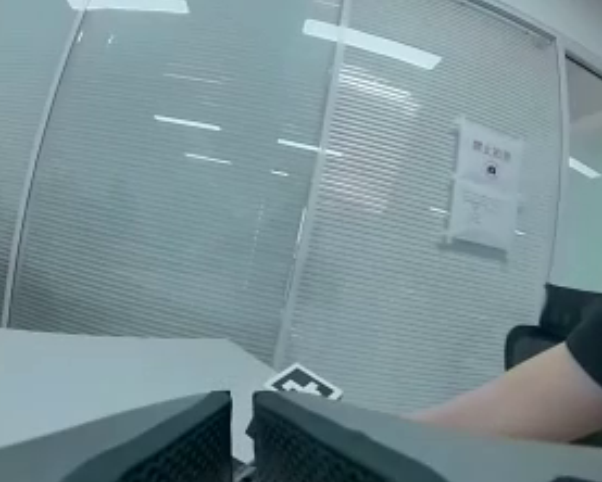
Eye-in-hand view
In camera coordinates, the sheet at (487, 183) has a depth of 126.0 cm.
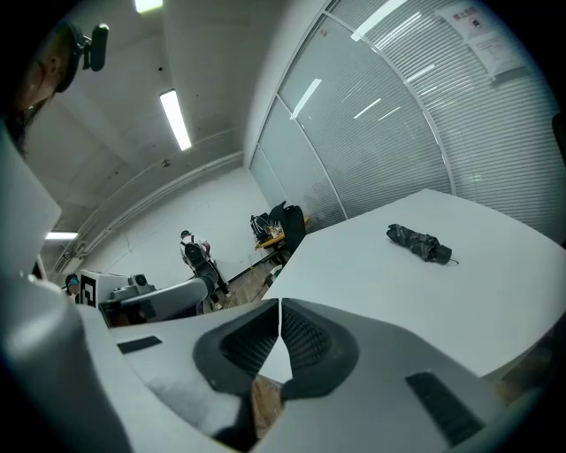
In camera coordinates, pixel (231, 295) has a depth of 236.5 cm.
